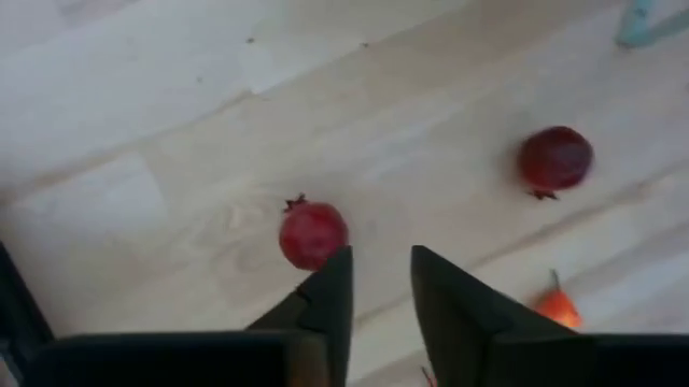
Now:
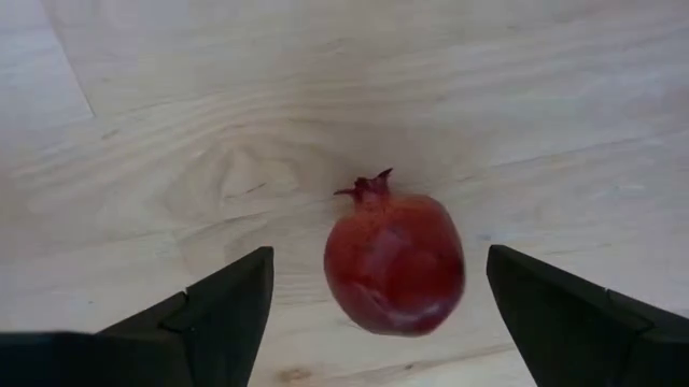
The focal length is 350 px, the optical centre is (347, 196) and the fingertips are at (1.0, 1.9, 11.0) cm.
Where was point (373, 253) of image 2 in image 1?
[297, 225]
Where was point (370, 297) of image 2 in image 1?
[295, 243]
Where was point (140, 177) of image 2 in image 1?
[187, 229]
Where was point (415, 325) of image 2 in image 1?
[318, 252]
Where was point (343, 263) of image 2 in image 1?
[286, 234]
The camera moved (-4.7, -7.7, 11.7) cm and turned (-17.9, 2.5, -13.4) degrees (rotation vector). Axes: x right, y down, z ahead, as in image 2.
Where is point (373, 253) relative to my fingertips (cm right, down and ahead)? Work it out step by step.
Match in image 1: (297, 225)
Lens distortion: small
With the camera's turn undone = (297, 225) rotated by (17.9, -2.5, 13.4) degrees = (287, 100)
Disparity in y = 100 - 253 = -153 px
Pixels from centre = 100 - 196 = -96 px
Depth = (focal length · move down - pixels from centre · move ahead) / disparity = (350 · (-7.7) - (-96) · 11.7) / (-153) = (-2695 - (-1123.2)) / (-153) = -1571.8 / (-153) = 10.3 cm
Right of the camera = (x - centre x) · depth / focal length = (373 - 347) · 10.3 / 350 = 0.8 cm
Down from the camera = (y - centre y) · depth / focal length = (253 - 196) · 10.3 / 350 = 1.7 cm
From the fingertips = (right, down, depth) - fingertips = (0.8, 1.7, 10.3) - (1.0, 1.9, 11.0) = (-0.2, -0.2, -0.7) cm
Between the fingers? yes
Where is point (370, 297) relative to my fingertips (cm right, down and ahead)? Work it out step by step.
Match in image 1: (295, 243)
Lens distortion: small
With the camera's turn undone = (295, 243) rotated by (17.9, -2.5, 13.4) degrees = (282, 118)
Disparity in y = 118 - 297 = -179 px
Pixels from centre = 118 - 196 = -78 px
Depth = (focal length · move down - pixels from centre · move ahead) / disparity = (350 · (-7.7) - (-78) · 11.7) / (-179) = (-2695 - (-912.6)) / (-179) = -1782.4 / (-179) = 10.0 cm
Right of the camera = (x - centre x) · depth / focal length = (370 - 347) · 10.0 / 350 = 0.7 cm
Down from the camera = (y - centre y) · depth / focal length = (297 - 196) · 10.0 / 350 = 2.9 cm
From the fingertips = (right, down, depth) - fingertips = (0.7, 2.9, 10.0) - (1.0, 1.9, 11.0) = (-0.3, 1.0, -1.0) cm
Between the fingers? yes
